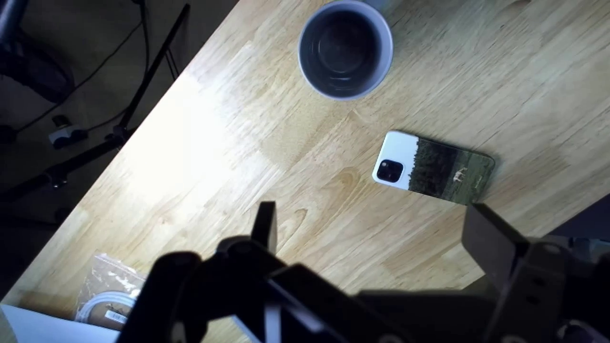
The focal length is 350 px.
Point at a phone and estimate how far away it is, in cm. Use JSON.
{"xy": [433, 167], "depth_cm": 46.6}
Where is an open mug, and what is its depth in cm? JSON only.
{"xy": [345, 52], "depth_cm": 42.2}
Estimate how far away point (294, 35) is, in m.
0.43
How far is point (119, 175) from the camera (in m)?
0.52
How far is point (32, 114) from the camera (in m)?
1.24
